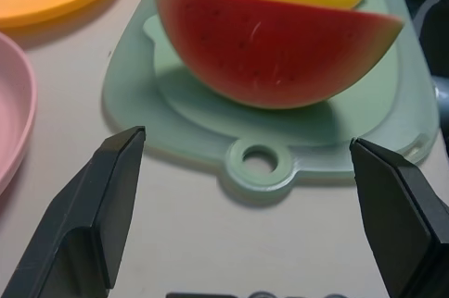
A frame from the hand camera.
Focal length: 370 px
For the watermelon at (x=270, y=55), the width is 6.1 centimetres.
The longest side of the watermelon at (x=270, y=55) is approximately 11.6 centimetres.
